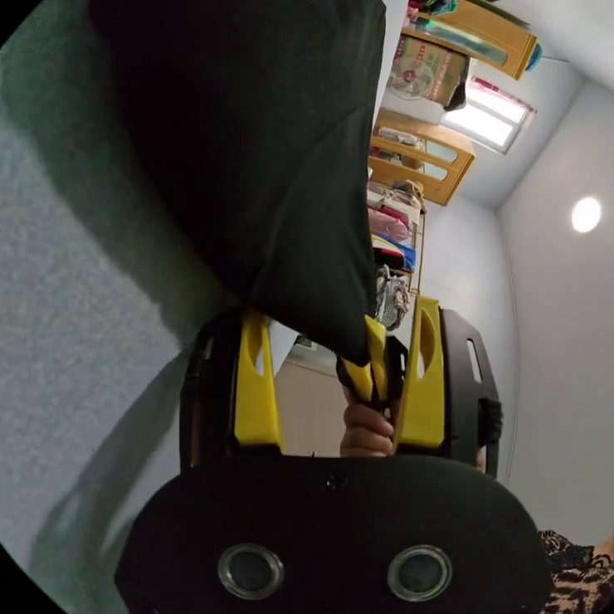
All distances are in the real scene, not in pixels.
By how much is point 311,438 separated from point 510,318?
9.000 feet

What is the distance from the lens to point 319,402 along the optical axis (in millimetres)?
1986

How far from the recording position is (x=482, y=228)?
286.7cm

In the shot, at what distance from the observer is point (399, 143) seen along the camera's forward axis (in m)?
2.61

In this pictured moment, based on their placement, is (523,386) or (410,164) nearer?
(523,386)

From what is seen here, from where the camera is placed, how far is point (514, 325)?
218.4 centimetres

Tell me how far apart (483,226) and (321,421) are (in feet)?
11.99

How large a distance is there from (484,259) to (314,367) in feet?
8.95

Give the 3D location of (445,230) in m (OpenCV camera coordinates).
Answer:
(1.942, -1.090, 2.808)

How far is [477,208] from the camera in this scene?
3062mm

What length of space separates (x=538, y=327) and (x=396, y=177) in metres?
2.83

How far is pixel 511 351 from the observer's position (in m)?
2.05

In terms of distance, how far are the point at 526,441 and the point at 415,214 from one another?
9.376 ft

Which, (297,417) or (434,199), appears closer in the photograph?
(297,417)

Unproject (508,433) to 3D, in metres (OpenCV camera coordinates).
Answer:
(2.086, 1.395, 1.668)

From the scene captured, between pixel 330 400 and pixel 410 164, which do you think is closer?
pixel 330 400

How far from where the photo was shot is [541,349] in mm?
1706

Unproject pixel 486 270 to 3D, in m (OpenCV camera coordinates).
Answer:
(2.403, -0.481, 2.523)

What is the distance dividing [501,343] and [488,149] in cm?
283.4

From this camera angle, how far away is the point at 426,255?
2607 mm

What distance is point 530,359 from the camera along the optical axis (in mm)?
1828
